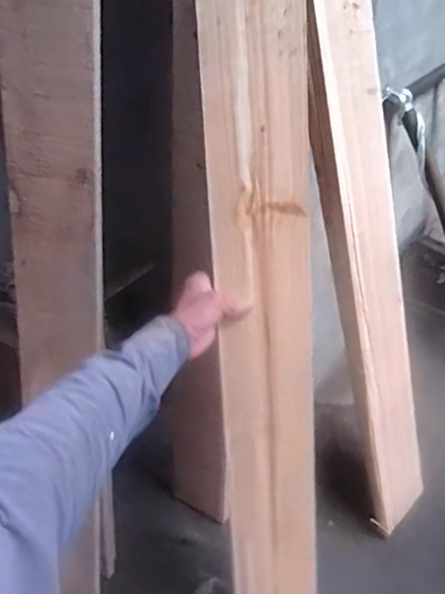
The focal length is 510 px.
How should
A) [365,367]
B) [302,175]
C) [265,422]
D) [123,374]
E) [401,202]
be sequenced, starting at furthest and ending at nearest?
[401,202], [365,367], [265,422], [302,175], [123,374]

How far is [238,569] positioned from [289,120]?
2.177ft

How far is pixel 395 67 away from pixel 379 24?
121 millimetres

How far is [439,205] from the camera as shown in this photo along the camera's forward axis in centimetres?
112.5

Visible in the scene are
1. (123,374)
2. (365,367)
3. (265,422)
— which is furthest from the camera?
(365,367)

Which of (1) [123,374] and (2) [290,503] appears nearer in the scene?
(1) [123,374]

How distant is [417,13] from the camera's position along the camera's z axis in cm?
105.9

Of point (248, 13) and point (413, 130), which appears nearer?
point (248, 13)

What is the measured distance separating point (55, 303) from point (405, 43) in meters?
0.911

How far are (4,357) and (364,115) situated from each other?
83.5 centimetres

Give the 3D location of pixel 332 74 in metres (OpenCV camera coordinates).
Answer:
(0.150, -0.302, 0.657)

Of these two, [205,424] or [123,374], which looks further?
[205,424]

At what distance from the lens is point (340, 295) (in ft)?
2.642

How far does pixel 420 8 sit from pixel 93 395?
109.5cm

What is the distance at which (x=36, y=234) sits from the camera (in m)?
0.686

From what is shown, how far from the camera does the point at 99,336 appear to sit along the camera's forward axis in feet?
2.456

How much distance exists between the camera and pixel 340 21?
644mm

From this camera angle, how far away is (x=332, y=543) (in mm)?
989

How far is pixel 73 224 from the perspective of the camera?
67.0 centimetres

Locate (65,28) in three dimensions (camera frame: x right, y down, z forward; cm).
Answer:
(-17.2, -29.5, 55.5)

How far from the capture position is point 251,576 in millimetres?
815

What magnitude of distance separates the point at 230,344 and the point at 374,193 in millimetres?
325

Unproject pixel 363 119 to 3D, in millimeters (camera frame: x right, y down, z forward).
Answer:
(208, -261, 712)
